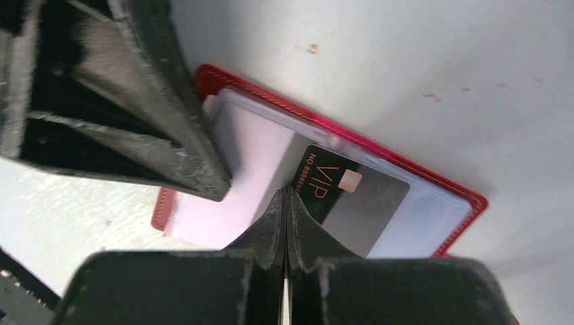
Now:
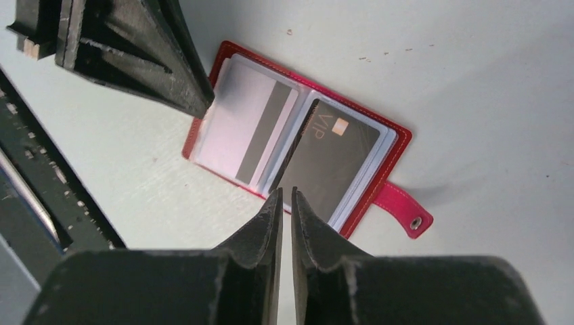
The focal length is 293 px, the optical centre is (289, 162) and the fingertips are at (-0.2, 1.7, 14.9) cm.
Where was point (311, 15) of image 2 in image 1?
[351, 22]
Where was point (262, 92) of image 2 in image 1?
[273, 150]
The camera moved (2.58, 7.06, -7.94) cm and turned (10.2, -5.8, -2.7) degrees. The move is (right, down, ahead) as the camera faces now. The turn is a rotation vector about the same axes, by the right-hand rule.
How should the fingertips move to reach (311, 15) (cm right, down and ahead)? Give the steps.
Same point in image 1: (351, 22)
Lens distortion: small
Corrected for the turn = (351, 22) rotated by (-10.2, 5.8, 2.7) degrees = (383, 82)
Shift in x = 383 − 311 = 72 px
Pixels from centre = 383 − 289 = 94 px
Depth = (focal length × move right − pixels from centre × move ahead) ÷ shift = (293 × 2.58 − 94 × (-7.94)) ÷ 72 = (755.94 − (-746.36)) ÷ 72 = 1502.3 ÷ 72 = 20.9 cm
Right of the camera = (x − centre x) × depth ÷ focal length = (311 − 289) × 20.9 ÷ 293 = 1.6 cm
Down from the camera = (y − centre y) × depth ÷ focal length = (15 − 162) × 20.9 ÷ 293 = -10.5 cm
Offset = (right, down, depth) − fingertips = (1.6, -10.5, 20.9) − (-0.2, 1.7, 14.9) = (1.8, -12.2, 6.0) cm
Would closing now pinch that exact spot? no
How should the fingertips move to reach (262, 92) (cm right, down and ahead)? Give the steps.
Same point in image 1: (273, 150)
Lens distortion: small
Corrected for the turn = (273, 150) rotated by (-10.2, 5.8, 2.7) degrees = (302, 202)
Shift in y = 202 − 92 = 110 px
Pixels from centre = 202 − 162 = 40 px
Depth = (focal length × move down − pixels from centre × move ahead) ÷ shift = (293 × 7.06 − 40 × (-7.94)) ÷ 110 = (2068.58 − (-317.6)) ÷ 110 = 2386.18 ÷ 110 = 21.7 cm
Right of the camera = (x − centre x) × depth ÷ focal length = (262 − 289) × 21.7 ÷ 293 = -2.0 cm
Down from the camera = (y − centre y) × depth ÷ focal length = (92 − 162) × 21.7 ÷ 293 = -5.2 cm
Offset = (right, down, depth) − fingertips = (-2.0, -5.2, 21.7) − (-0.2, 1.7, 14.9) = (-1.8, -6.9, 6.8) cm
Would closing now pinch that exact spot? no
